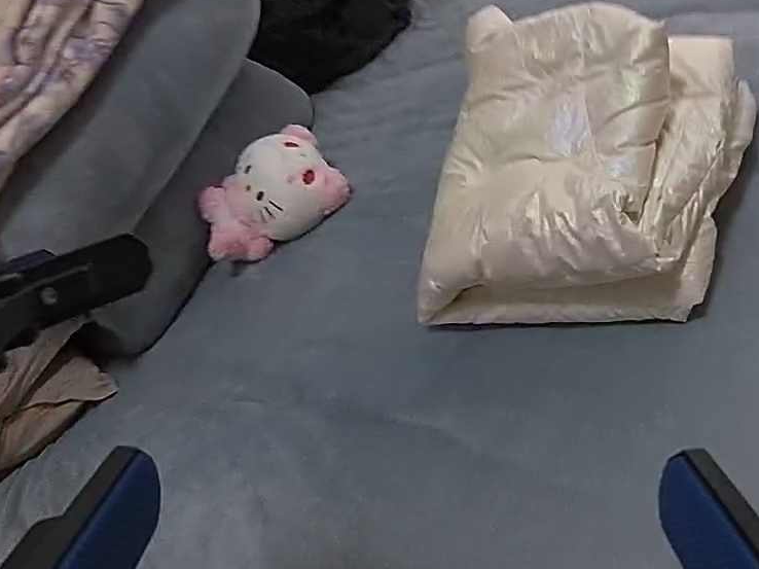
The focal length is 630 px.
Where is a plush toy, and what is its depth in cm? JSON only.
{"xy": [284, 189], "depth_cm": 86.5}
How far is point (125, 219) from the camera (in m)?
0.829
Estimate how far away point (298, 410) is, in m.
0.635
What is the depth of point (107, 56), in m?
0.767
